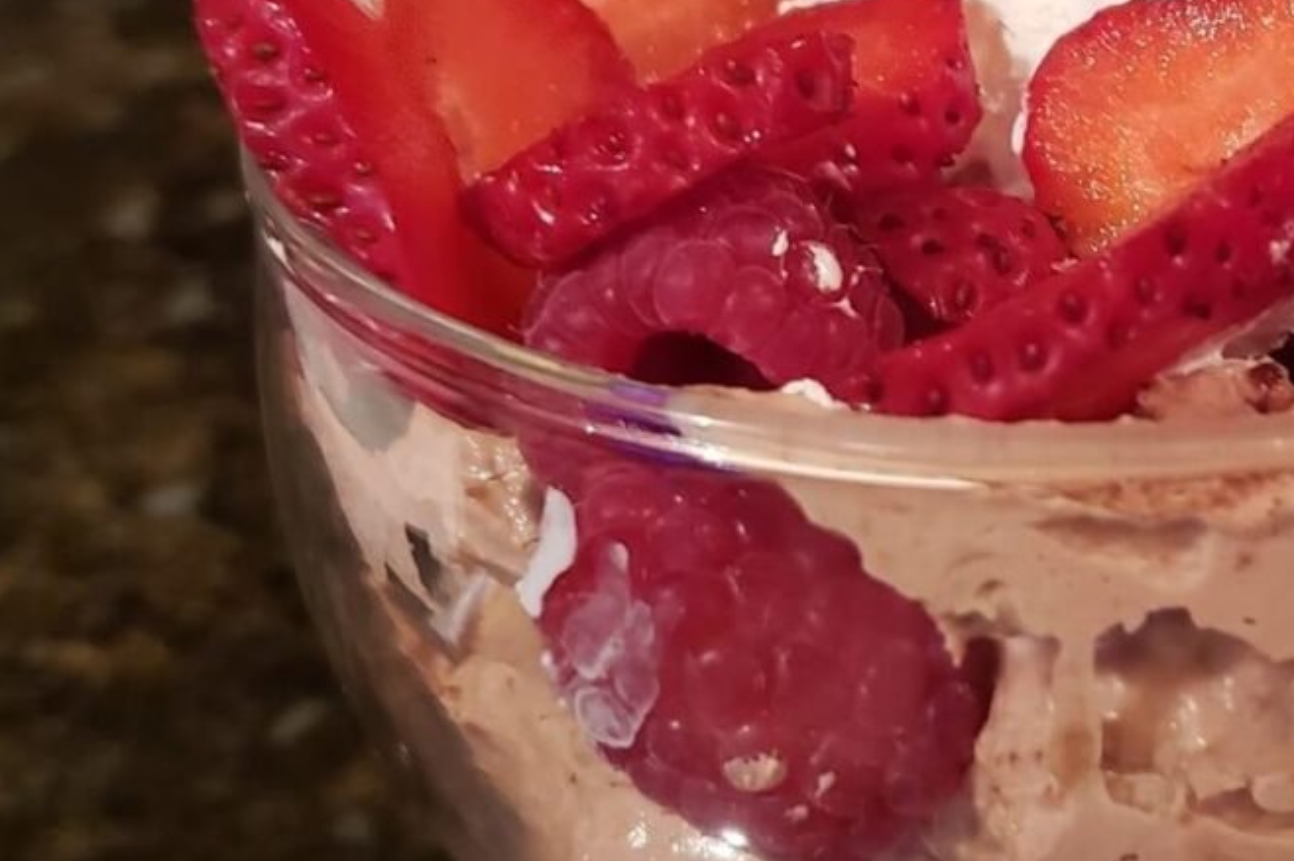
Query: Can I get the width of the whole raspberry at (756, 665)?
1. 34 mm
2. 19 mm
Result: 2.
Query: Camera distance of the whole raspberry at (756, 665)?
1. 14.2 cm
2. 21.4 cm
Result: 2.
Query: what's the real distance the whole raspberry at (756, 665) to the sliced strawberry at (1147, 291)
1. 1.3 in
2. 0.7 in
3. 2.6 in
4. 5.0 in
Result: 1.
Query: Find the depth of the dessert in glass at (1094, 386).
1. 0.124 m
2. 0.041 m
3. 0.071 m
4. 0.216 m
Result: 4.
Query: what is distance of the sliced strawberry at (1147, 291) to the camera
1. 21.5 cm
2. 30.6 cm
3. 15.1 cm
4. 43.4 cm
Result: 1.
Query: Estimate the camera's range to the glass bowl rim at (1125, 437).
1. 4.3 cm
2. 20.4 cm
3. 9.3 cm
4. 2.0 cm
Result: 2.
